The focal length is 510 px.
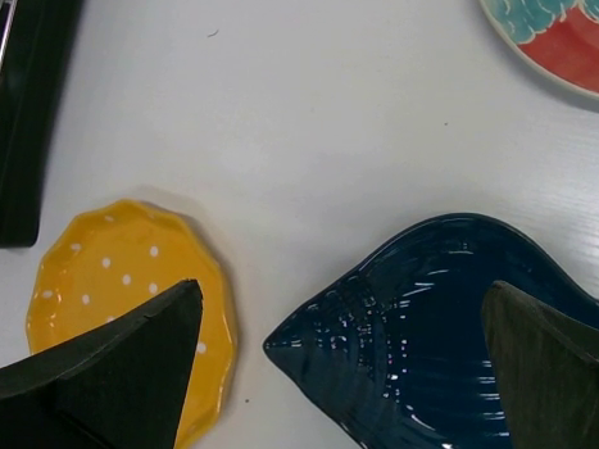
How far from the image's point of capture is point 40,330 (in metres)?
0.424

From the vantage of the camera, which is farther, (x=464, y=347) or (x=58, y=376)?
(x=464, y=347)

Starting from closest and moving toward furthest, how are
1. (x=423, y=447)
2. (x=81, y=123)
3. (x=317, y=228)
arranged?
(x=423, y=447)
(x=317, y=228)
(x=81, y=123)

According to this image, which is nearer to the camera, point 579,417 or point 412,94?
point 579,417

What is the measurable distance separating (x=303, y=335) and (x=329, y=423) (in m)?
0.067

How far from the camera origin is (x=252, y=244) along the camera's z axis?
0.358 m

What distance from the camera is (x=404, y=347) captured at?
0.284 meters

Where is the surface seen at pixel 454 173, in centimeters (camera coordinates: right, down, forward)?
(9.3, -3.0, 29.5)

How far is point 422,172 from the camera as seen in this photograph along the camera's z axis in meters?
0.304

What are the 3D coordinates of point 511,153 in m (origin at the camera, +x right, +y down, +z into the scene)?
(0.122, -0.041, 0.281)

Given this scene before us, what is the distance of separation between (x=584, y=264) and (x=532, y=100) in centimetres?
9.7

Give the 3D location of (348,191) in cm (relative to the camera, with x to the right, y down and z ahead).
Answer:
(3.2, -2.1, 32.6)

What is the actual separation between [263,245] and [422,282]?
0.121m

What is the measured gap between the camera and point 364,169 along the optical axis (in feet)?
1.056

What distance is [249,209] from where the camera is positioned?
0.360 meters

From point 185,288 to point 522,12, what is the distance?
9.32 inches

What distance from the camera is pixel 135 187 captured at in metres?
0.410

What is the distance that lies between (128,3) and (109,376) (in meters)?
0.405

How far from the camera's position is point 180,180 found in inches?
15.36

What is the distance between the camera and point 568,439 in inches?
3.49

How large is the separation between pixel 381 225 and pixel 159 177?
0.183 m

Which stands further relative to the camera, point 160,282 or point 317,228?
point 160,282

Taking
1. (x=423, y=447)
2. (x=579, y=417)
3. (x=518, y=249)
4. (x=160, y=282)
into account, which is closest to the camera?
(x=579, y=417)
